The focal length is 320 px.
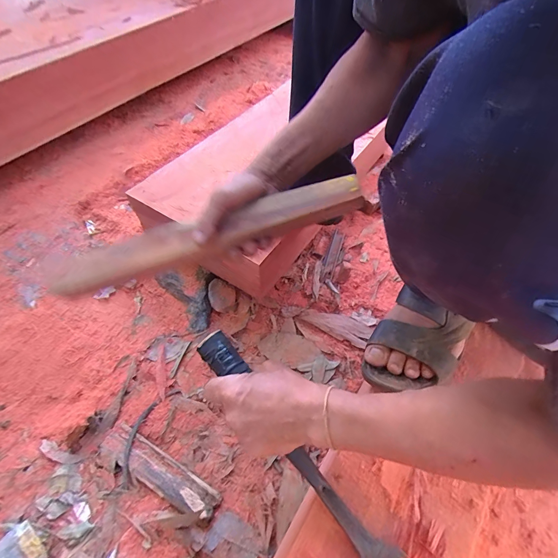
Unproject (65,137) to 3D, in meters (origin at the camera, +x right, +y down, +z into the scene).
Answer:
(-0.582, -0.385, 0.871)

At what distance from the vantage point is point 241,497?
536 millimetres

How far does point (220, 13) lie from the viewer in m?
1.081

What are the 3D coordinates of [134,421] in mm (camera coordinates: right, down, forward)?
(-268, 264, 594)

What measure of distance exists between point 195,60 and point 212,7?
7.29 inches

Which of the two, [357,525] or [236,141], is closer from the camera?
[357,525]

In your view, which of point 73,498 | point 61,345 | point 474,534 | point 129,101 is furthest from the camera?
point 129,101

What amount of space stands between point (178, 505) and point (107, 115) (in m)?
1.014

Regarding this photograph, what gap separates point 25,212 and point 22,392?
43.7cm

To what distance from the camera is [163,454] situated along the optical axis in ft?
1.855

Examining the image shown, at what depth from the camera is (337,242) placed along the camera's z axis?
2.698 feet

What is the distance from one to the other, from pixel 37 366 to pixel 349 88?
2.330ft

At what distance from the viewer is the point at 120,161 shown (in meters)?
0.851

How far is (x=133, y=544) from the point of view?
1.599ft

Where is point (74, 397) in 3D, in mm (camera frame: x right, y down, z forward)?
(-387, 224, 604)

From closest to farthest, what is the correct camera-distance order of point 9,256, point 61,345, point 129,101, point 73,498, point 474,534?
point 474,534, point 73,498, point 61,345, point 9,256, point 129,101

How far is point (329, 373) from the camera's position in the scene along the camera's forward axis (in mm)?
664

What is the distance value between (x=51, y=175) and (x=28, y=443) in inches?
24.16

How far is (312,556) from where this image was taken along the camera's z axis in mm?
325

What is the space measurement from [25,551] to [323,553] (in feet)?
1.529

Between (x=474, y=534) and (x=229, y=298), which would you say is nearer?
(x=474, y=534)

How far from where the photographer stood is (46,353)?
626mm

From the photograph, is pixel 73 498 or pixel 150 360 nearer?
pixel 73 498
